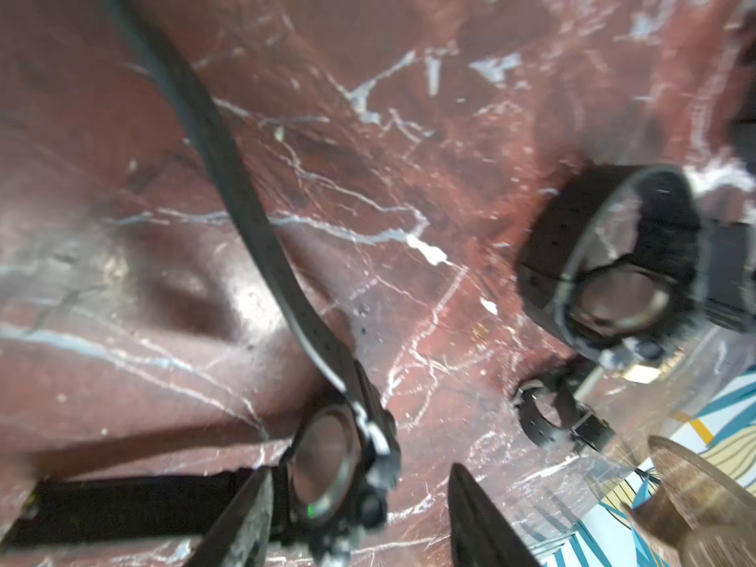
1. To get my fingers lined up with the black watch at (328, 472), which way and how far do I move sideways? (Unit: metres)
Should be 0.010 metres left.
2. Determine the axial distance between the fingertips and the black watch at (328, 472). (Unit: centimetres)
1.1 centimetres.
